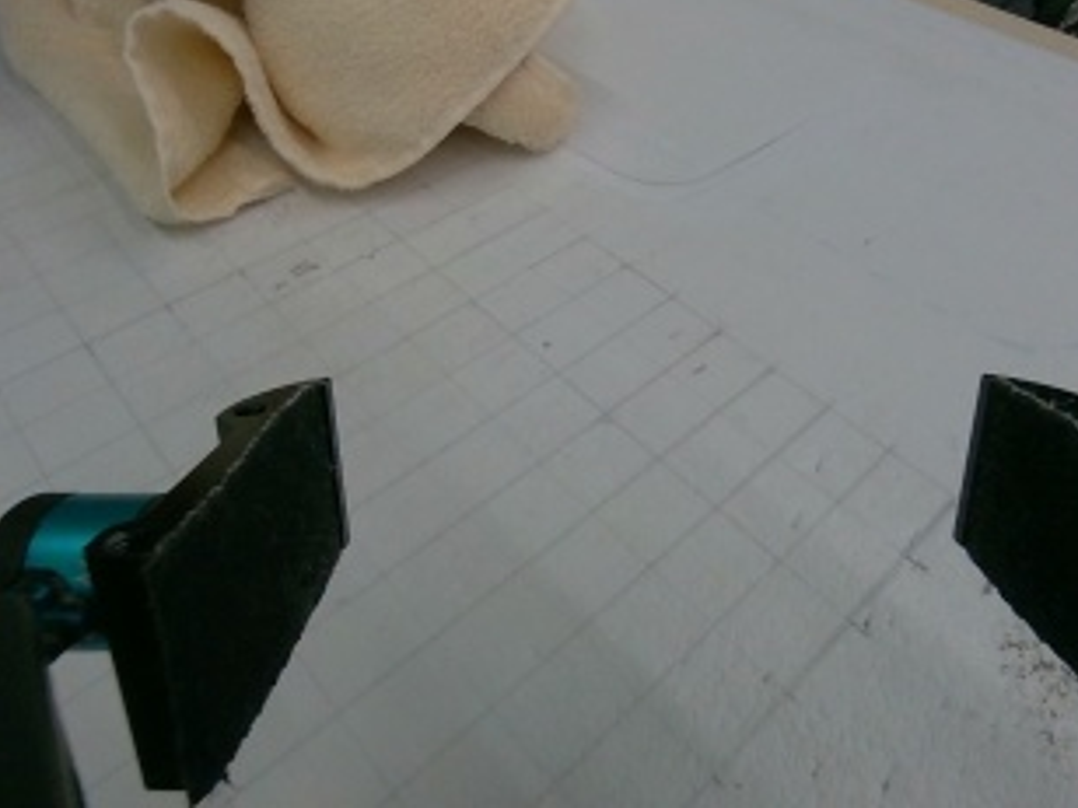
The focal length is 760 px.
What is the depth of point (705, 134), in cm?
29.8
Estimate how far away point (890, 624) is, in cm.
17.0
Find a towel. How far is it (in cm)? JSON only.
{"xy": [239, 78], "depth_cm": 26.2}
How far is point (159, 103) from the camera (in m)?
0.23
